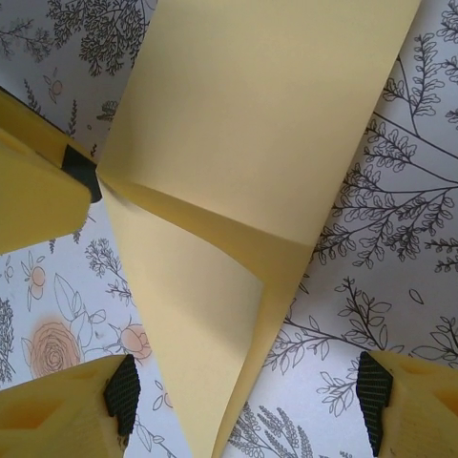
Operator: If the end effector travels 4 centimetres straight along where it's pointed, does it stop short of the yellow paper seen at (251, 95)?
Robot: yes
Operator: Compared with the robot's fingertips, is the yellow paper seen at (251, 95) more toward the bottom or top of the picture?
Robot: top
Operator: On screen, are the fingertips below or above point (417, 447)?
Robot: above
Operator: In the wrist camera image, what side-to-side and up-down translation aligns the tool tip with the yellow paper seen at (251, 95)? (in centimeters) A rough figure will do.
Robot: right 0 centimetres, then up 6 centimetres
